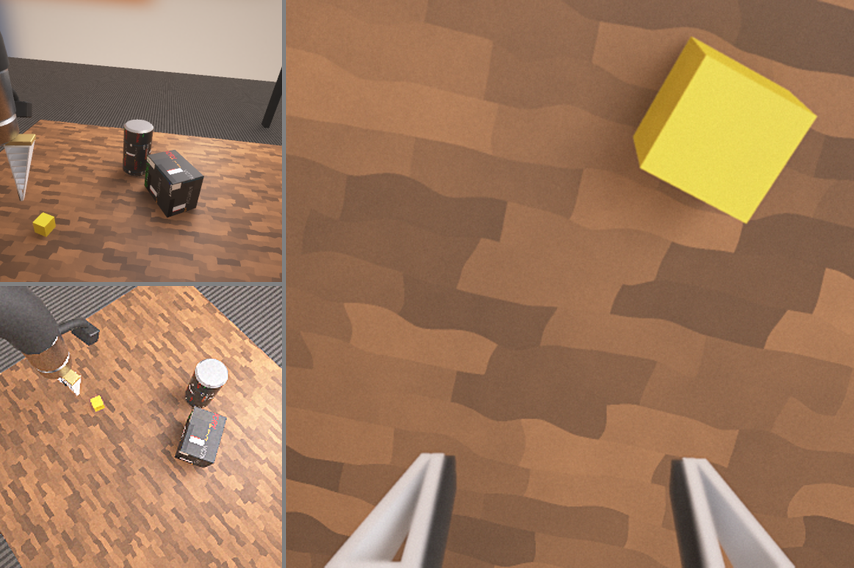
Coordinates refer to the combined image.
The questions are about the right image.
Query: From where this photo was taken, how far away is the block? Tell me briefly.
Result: 0.167m.
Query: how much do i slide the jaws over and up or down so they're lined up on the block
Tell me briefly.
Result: I'd say 0.029m right and 0.028m up.
